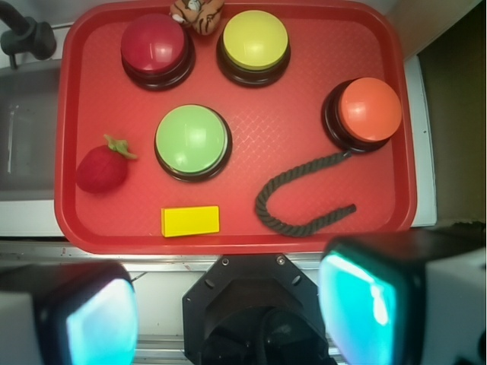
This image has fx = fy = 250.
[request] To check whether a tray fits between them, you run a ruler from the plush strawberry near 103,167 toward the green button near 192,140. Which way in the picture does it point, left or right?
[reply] right
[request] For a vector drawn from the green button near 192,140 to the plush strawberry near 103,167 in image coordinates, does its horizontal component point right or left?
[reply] left
